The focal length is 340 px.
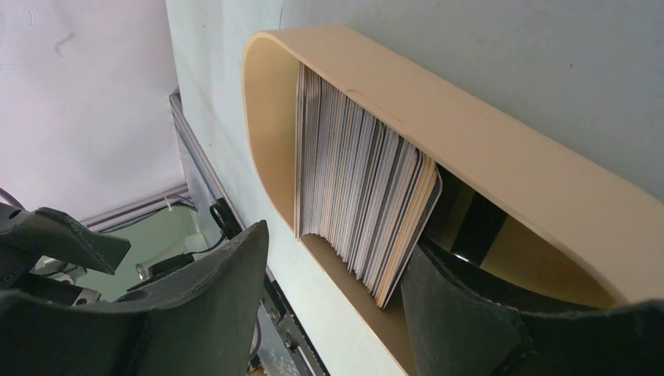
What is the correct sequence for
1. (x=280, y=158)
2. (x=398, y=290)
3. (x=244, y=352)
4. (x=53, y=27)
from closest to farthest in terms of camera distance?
(x=244, y=352) → (x=398, y=290) → (x=280, y=158) → (x=53, y=27)

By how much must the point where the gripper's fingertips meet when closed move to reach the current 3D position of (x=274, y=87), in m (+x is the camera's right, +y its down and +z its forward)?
(-0.030, -0.070, 0.029)

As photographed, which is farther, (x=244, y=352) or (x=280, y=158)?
(x=280, y=158)

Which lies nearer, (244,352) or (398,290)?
(244,352)

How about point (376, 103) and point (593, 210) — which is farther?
point (376, 103)

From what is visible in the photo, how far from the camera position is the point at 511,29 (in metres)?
0.10

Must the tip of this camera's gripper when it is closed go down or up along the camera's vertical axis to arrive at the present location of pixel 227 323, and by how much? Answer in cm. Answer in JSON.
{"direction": "down", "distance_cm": 1.9}

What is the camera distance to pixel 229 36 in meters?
0.28

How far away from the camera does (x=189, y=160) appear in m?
0.63

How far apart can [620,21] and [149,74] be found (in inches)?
23.01

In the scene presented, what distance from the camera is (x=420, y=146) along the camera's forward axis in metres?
0.09

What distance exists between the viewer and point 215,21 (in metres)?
0.29

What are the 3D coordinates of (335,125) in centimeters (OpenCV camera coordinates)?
(0.0, -2.4, 12.8)

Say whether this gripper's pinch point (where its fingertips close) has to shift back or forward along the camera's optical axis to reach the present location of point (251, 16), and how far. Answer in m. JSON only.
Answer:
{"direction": "forward", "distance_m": 0.082}

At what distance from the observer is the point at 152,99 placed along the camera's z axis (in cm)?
56.0

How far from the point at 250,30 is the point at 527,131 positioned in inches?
8.12

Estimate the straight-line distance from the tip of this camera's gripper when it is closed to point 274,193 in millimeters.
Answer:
61

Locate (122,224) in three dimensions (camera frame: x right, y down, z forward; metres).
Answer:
(-0.465, 0.079, 0.734)

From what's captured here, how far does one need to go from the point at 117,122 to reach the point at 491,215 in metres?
0.62

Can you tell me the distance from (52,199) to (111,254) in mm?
536

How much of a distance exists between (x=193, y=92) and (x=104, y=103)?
18.4 centimetres

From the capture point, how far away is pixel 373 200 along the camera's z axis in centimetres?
12.6

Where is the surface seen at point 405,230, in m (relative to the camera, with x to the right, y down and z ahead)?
(0.025, 0.015, 0.121)

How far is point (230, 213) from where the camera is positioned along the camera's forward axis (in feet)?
1.61

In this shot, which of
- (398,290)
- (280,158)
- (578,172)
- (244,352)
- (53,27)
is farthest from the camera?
(53,27)

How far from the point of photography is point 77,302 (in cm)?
22.8

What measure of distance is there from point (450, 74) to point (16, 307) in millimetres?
127
